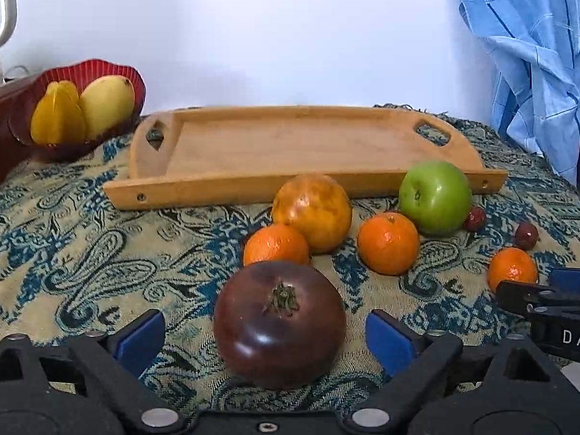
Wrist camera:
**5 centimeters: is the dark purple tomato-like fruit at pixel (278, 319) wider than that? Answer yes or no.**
Yes.

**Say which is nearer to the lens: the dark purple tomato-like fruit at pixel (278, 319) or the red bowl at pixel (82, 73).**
dark purple tomato-like fruit

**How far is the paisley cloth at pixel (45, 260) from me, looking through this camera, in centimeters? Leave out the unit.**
24.1

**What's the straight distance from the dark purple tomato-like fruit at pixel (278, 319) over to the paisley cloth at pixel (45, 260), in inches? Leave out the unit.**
7.8

